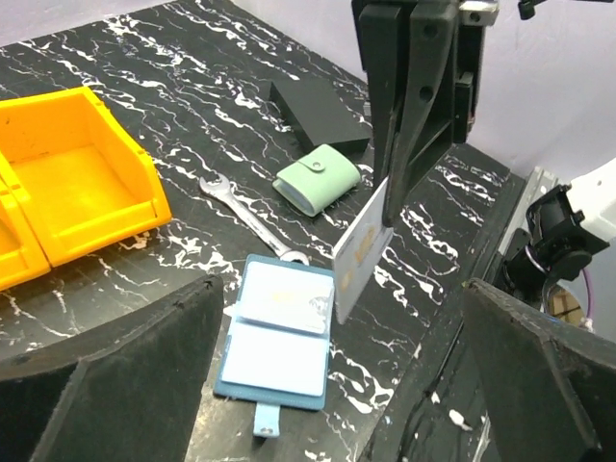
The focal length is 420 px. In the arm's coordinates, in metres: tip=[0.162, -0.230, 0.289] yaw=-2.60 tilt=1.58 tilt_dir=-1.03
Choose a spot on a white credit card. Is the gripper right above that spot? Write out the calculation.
White credit card: pixel (362, 244)
Going straight down, the gripper lands at: (248, 457)
Gap right in the picture ≈ 0.027 m
Gap up in the picture ≈ 0.062 m
Picture right, in the arm's axes = (cos(yaw), sin(yaw)) = (cos(-2.60), sin(-2.60)) = (-0.857, -0.516)
Picture up, in the arm's axes = (-sin(yaw), cos(yaw)) = (0.516, -0.857)
Move = gap right × picture right + gap up × picture up = 0.027 × (-0.857, -0.516) + 0.062 × (0.516, -0.857) = (0.009, -0.067) m
Goal = tip + move = (0.162, -0.230) + (0.009, -0.067) = (0.171, -0.297) m
Distance to move = √(0.009² + (-0.067)²) = 0.068 m
Lined up (within 0.02 m)? 0.068 ≥ 0.02, so no
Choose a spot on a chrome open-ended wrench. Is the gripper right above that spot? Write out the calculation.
Chrome open-ended wrench: pixel (218, 188)
Going straight down, the gripper lands at: (248, 457)
Gap right in the picture ≈ -0.083 m
Gap up in the picture ≈ 0.302 m
Picture right, in the arm's axes = (cos(yaw), sin(yaw)) = (cos(-2.60), sin(-2.60)) = (-0.857, -0.516)
Picture up, in the arm's axes = (-sin(yaw), cos(yaw)) = (0.516, -0.857)
Move = gap right × picture right + gap up × picture up = -0.083 × (-0.857, -0.516) + 0.302 × (0.516, -0.857) = (0.227, -0.216) m
Goal = tip + move = (0.162, -0.230) + (0.227, -0.216) = (0.389, -0.446) m
Distance to move = √(0.227² + (-0.216)²) = 0.313 m
Lined up (within 0.02 m)? 0.313 ≥ 0.02, so no
